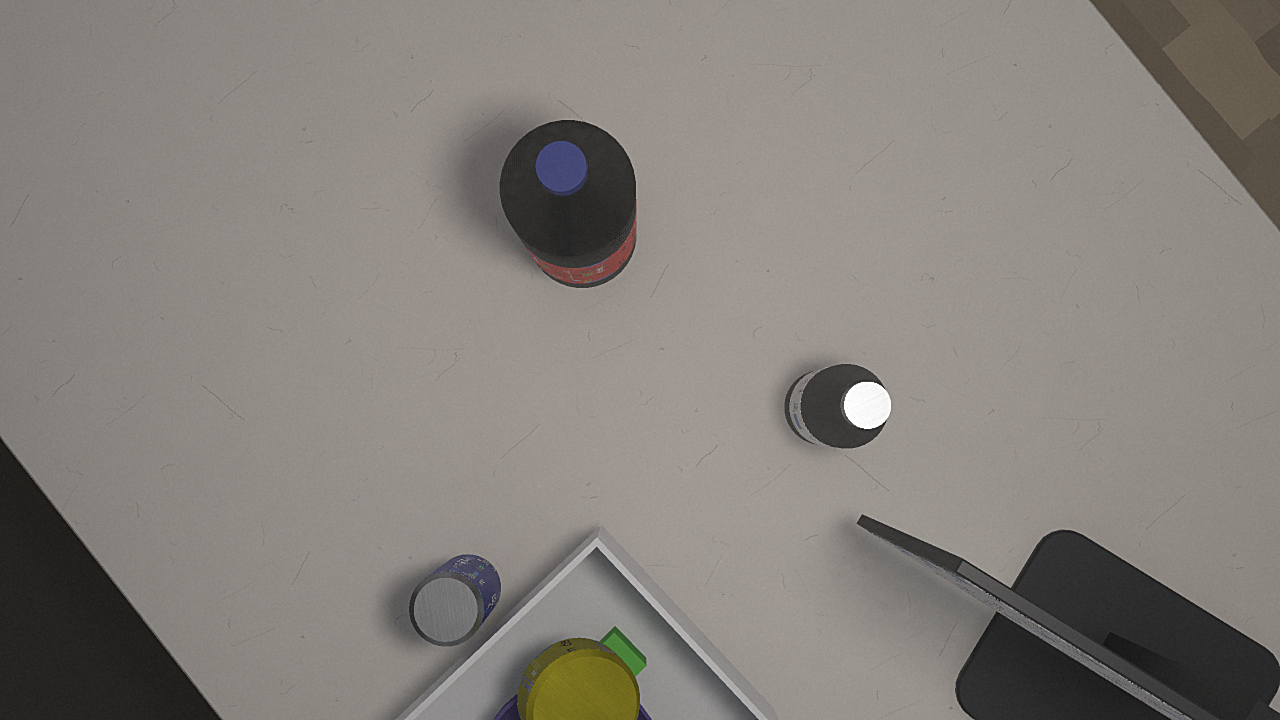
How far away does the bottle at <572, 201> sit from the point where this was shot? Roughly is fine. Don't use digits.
Eighty-seven centimetres.
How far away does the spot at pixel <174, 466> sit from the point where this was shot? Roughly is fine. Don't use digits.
One hundred fourteen centimetres.
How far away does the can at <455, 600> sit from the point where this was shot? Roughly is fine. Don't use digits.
One hundred centimetres.
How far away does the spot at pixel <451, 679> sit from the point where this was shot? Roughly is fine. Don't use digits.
One hundred two centimetres.
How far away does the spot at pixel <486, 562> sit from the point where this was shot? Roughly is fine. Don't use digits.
One hundred twelve centimetres.
